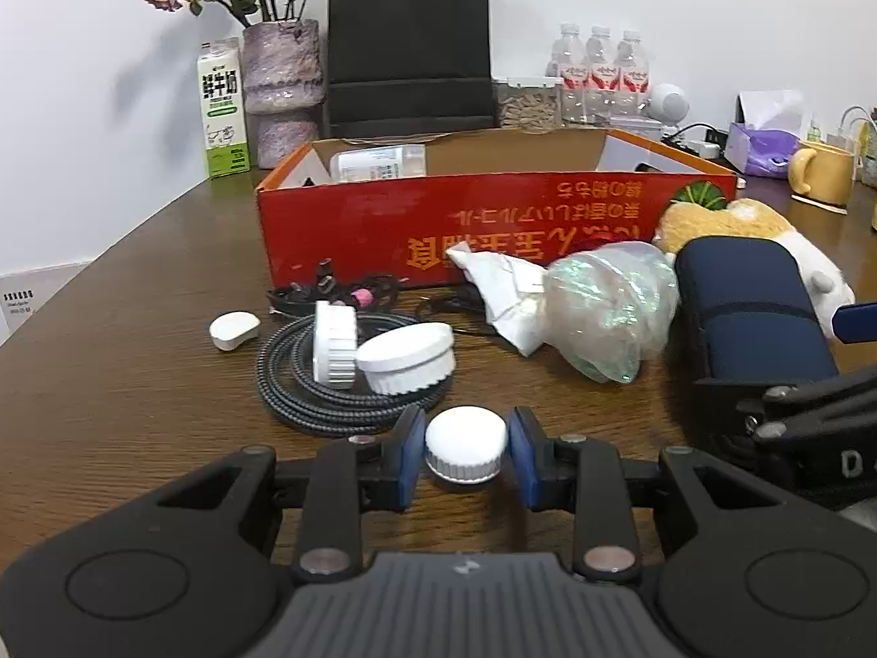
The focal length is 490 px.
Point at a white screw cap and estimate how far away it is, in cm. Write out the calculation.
Location: (333, 319)
Opposite edges: (333, 387), (336, 305)
Size in the image = sqrt((336 - 333)^2 + (387 - 305)^2) = 82 px
Actual size ≈ 3.6 cm
Depth = focal length * actual size / size in the image = 490 * 3.6 / 82 = 21.5 cm
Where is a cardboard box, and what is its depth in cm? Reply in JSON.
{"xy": [517, 193], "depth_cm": 29.2}
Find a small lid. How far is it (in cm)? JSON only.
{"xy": [463, 437], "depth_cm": 13.9}
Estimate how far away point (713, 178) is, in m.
0.316
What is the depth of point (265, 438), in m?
0.188
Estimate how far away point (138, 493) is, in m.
0.153
